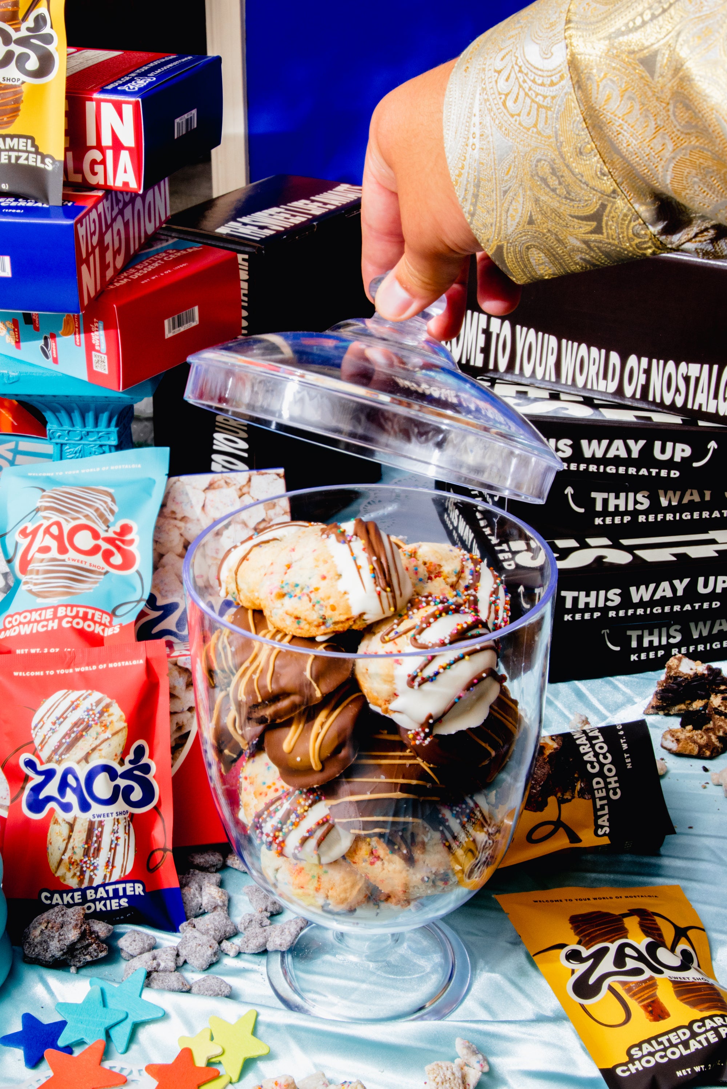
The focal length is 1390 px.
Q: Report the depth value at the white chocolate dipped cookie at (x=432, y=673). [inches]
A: 23.6 inches
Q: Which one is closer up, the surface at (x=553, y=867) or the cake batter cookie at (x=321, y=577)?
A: The cake batter cookie at (x=321, y=577)
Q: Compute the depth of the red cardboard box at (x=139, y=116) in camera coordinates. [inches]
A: 34.1 inches
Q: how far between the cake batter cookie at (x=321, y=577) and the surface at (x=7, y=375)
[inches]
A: 15.0 inches
